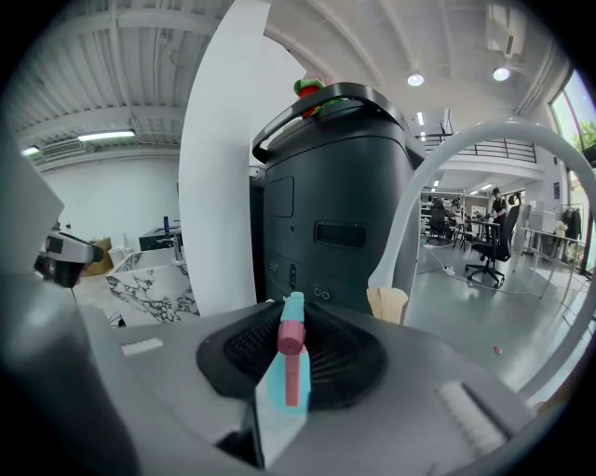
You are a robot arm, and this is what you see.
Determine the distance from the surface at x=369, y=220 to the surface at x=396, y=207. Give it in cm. 6.3
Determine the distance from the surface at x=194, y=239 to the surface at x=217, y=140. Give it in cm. 34.6
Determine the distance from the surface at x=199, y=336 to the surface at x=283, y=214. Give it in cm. 45.2
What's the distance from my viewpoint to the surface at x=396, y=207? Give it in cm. 24.9
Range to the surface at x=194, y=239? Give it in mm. 398
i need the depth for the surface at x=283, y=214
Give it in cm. 48.7
